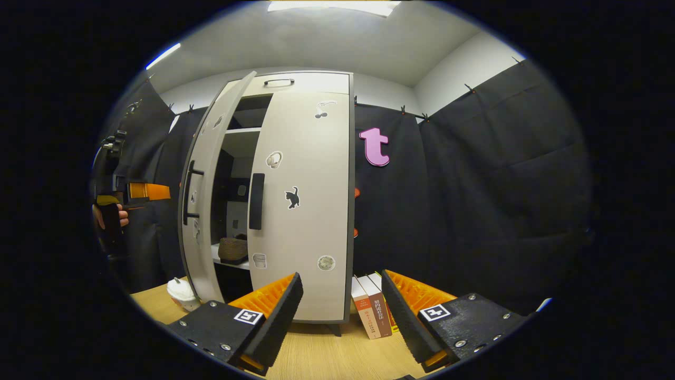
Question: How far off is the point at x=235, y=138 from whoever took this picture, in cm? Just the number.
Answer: 49.0

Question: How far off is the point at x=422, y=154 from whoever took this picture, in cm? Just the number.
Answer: 99.2

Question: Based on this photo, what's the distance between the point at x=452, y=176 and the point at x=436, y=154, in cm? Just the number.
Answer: 21.6

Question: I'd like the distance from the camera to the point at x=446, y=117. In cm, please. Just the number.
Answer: 83.3

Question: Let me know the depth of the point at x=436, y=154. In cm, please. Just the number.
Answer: 93.3

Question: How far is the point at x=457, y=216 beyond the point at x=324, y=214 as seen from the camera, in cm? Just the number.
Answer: 32.3

